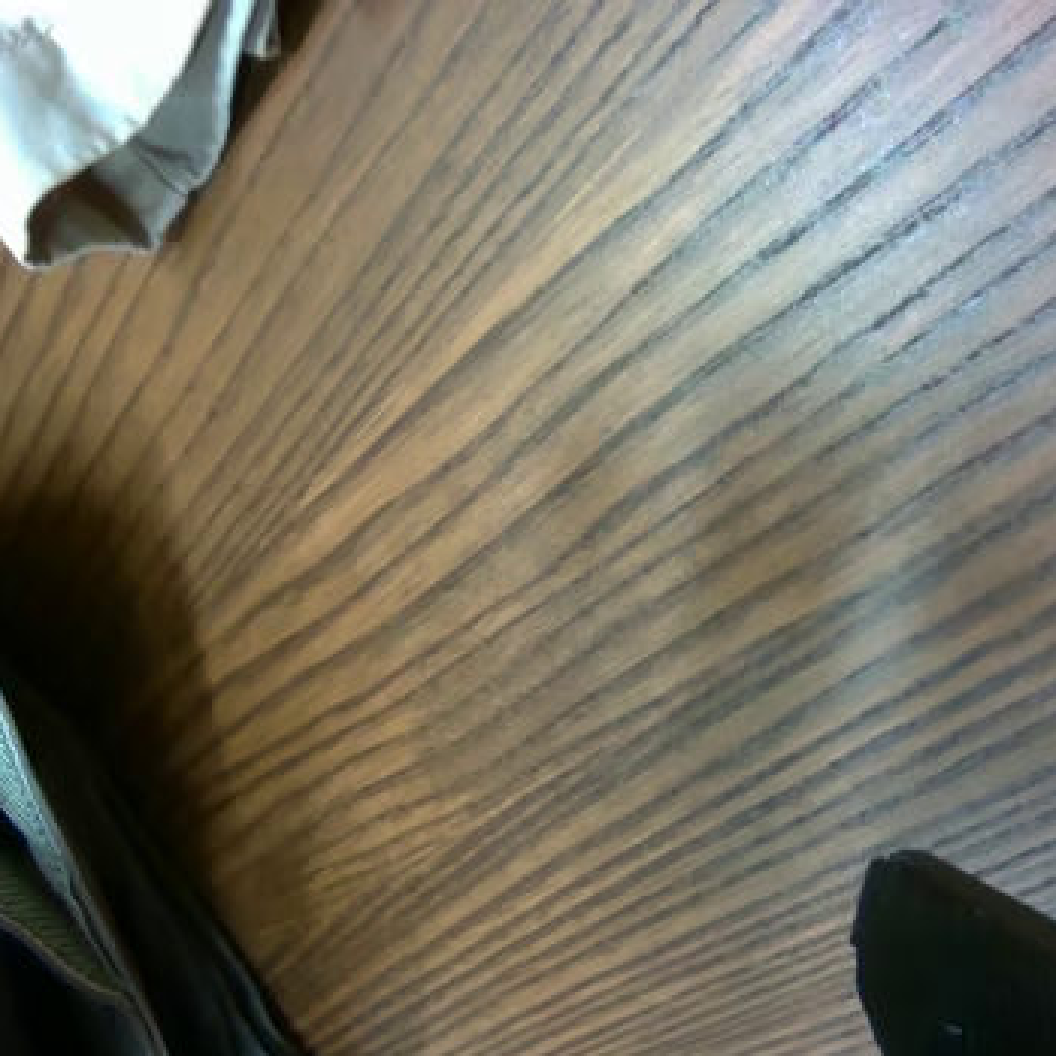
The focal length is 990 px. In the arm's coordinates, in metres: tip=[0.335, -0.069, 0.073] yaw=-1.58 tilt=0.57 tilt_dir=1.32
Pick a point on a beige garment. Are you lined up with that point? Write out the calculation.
Beige garment: pixel (65, 92)
Where the gripper would land: (667, 627)
Error right in the image ≈ -0.104 m
Error up in the image ≈ 0.085 m
Image right, in the arm's axes = (cos(yaw), sin(yaw)) = (cos(-1.58), sin(-1.58)) = (-0.009, -1.000)
Image up, in the arm's axes = (-sin(yaw), cos(yaw)) = (1.000, -0.009)
Move = error right × image right + error up × image up = -0.104 × (-0.009, -1.000) + 0.085 × (1.000, -0.009) = (0.086, 0.103) m
Goal = tip + move = (0.335, -0.069) + (0.086, 0.103) = (0.421, 0.034) m
Length of the move = √(0.086² + 0.103²) = 0.134 m
Lined up (within 0.02 m)? 0.134 ≥ 0.02, so no
